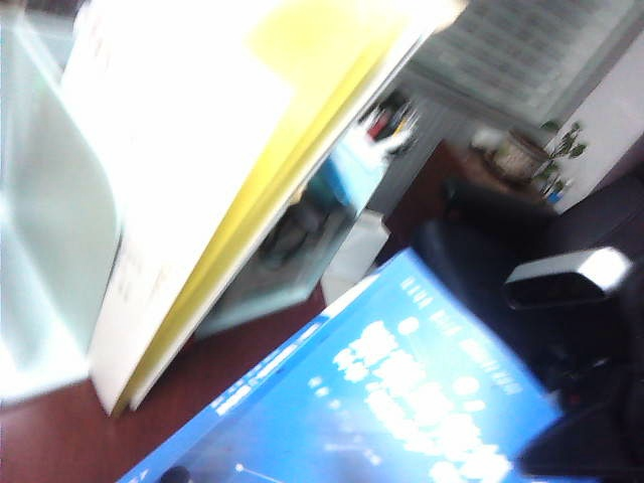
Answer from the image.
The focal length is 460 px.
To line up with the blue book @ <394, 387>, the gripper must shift right.
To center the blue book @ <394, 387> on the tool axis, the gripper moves 0.044 m to the right and 0.114 m down.
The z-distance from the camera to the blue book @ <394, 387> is 0.253 m.
